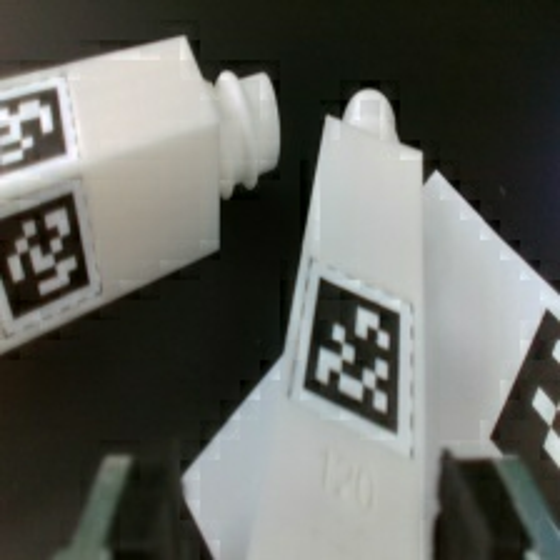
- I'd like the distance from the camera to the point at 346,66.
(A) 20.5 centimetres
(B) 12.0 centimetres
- A
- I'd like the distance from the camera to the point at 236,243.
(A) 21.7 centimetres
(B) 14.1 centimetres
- B
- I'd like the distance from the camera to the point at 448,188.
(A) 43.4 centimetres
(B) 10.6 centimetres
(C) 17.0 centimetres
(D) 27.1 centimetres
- C
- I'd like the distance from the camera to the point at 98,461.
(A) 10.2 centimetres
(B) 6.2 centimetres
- A
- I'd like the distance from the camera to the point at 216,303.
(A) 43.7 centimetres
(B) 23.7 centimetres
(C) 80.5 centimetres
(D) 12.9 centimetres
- D
